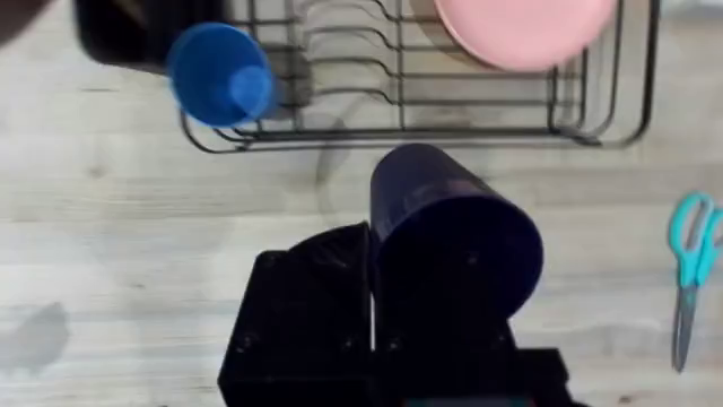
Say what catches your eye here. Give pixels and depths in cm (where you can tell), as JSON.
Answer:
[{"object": "dark purple cup", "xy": [453, 244]}, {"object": "pink plate", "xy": [525, 27], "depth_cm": 40.6}]

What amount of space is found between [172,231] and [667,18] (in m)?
0.578

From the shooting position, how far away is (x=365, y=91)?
0.436 meters

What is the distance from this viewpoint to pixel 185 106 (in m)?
0.316

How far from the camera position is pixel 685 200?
1.540 feet

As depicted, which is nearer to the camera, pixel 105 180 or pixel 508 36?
pixel 508 36

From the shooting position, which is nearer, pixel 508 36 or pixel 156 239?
pixel 508 36

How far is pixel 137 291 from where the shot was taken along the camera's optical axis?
0.457m

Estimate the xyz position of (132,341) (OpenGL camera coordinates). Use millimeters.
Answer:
(-263, -163, -465)

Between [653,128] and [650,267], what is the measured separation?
0.161 m

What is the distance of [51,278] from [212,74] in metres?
0.298

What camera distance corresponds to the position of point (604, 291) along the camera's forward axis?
0.484 meters

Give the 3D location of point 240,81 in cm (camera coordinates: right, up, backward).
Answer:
(-12.5, 11.4, -40.8)

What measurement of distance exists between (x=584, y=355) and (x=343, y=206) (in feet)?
1.118

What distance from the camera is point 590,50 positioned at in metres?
0.439

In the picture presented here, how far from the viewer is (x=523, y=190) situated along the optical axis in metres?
0.461

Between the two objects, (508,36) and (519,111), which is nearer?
(508,36)

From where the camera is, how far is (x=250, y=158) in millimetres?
442
